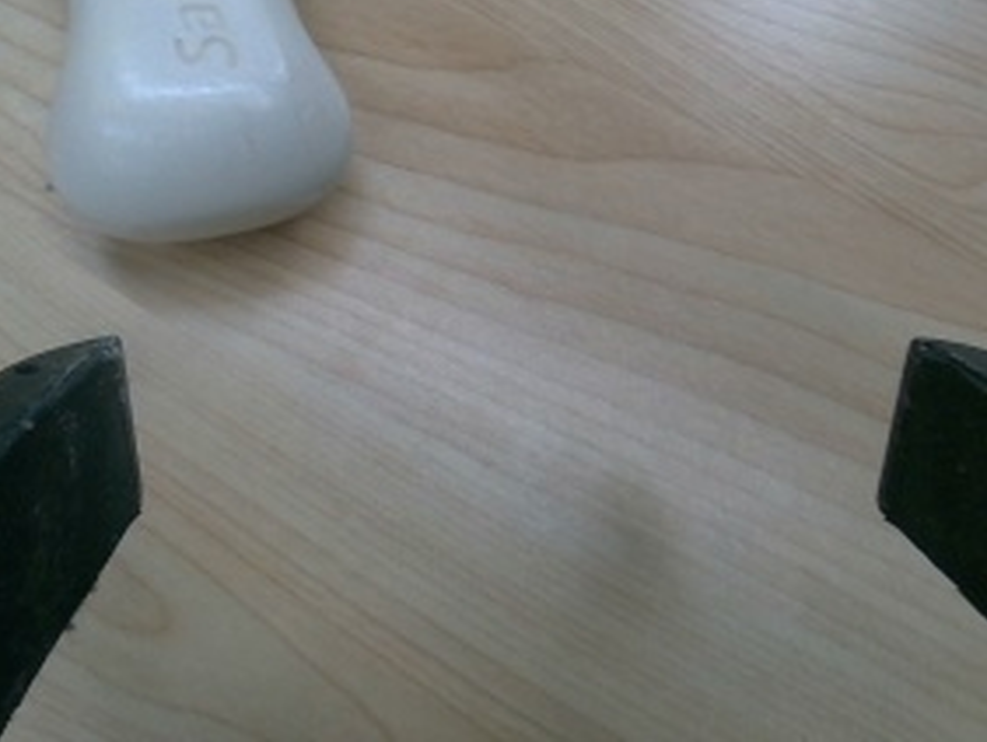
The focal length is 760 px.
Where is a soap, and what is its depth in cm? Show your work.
Pixel: (187, 68)
Opposite edges: (59, 74), (325, 60)
Apparent span = sqrt((325 - 59)^2 + (74 - 60)^2) = 266 px
Real span ≈ 4.4 cm
Depth = focal length * real span / apparent span = 760 * 4.4 / 266 = 12.6 cm
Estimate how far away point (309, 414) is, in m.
0.135
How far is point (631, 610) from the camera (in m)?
0.128
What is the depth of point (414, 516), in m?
0.131
